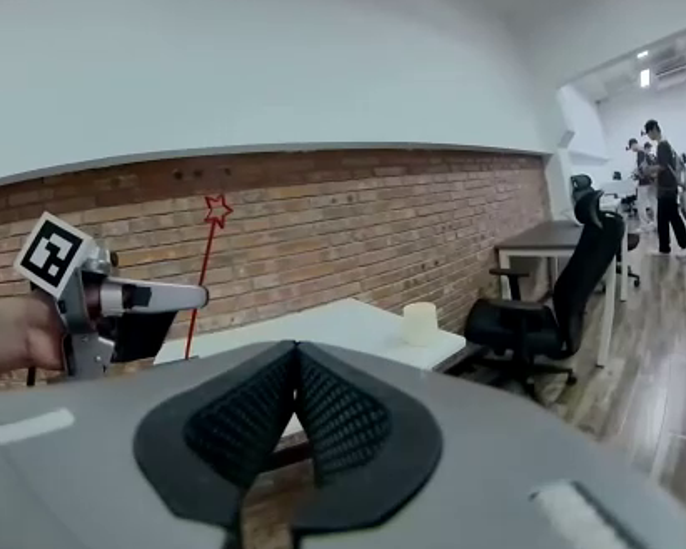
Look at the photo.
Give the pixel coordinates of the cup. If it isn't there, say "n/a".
419,319
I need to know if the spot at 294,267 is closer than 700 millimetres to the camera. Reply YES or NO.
NO
